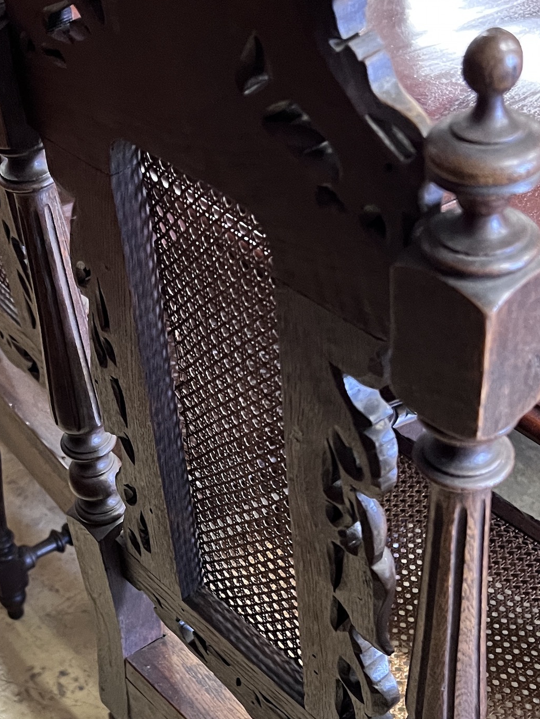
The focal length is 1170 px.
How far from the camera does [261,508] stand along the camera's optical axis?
896 millimetres

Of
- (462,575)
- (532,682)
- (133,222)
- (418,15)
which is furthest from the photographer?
(418,15)

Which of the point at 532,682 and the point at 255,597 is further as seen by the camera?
the point at 532,682

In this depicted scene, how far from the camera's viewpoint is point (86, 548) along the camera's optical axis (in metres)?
1.17

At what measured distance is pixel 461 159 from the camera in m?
0.52

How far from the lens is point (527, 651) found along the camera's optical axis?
120 cm

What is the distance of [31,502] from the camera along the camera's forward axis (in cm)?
217

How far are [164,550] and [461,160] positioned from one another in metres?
0.60

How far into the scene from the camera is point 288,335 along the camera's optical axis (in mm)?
725

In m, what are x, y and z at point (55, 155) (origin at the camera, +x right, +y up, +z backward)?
(-0.16, 0.15, -0.88)

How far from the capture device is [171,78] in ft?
2.31

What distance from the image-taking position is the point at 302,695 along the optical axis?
37.0 inches

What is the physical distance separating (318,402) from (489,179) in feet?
0.77

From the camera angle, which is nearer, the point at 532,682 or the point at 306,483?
the point at 306,483

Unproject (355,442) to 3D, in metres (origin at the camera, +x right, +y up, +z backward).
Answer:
(0.05, -0.05, -0.71)

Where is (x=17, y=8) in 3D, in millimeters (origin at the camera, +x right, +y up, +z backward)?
(-175, 242, -831)

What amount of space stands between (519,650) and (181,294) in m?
0.59

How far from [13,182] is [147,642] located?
0.53 m

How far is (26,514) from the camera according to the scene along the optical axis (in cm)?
215

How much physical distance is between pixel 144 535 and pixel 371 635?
1.08ft

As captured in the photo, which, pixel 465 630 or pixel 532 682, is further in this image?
pixel 532 682

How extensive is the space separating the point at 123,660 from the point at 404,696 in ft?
1.19

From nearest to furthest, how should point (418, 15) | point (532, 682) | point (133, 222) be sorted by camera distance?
1. point (133, 222)
2. point (532, 682)
3. point (418, 15)
